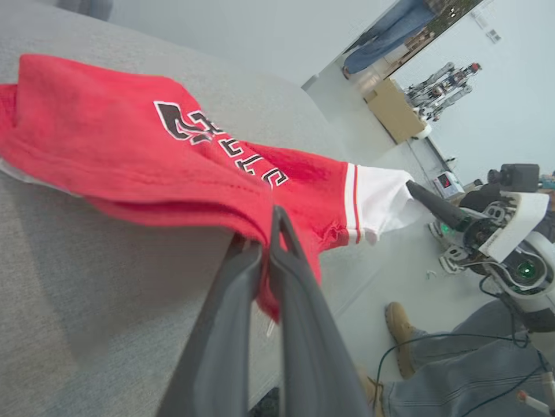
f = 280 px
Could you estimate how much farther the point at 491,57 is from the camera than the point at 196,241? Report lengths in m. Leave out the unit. 3.040
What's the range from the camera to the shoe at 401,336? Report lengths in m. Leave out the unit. 1.150
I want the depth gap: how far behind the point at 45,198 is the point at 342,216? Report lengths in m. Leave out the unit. 0.118
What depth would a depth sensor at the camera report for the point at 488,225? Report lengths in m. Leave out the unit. 0.310
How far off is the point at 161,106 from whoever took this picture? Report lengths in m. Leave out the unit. 0.263
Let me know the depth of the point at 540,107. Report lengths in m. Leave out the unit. 3.218
